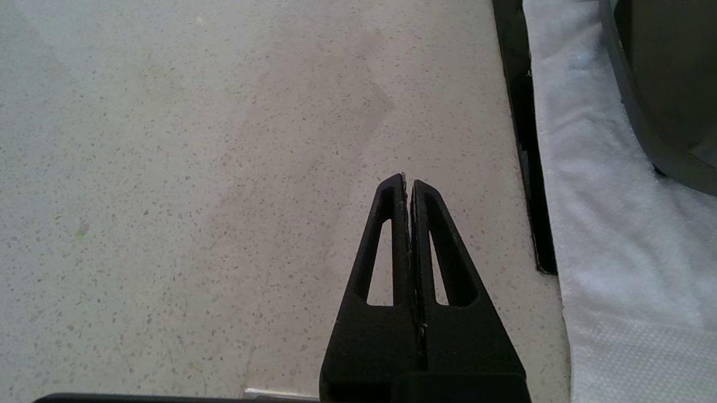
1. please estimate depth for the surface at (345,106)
15.8 inches
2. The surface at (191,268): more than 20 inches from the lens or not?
No
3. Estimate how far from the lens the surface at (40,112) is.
15.3 inches
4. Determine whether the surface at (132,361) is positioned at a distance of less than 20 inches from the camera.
Yes
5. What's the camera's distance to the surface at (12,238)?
12.5 inches
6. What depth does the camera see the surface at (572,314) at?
11.3 inches
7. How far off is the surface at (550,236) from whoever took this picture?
12.6 inches
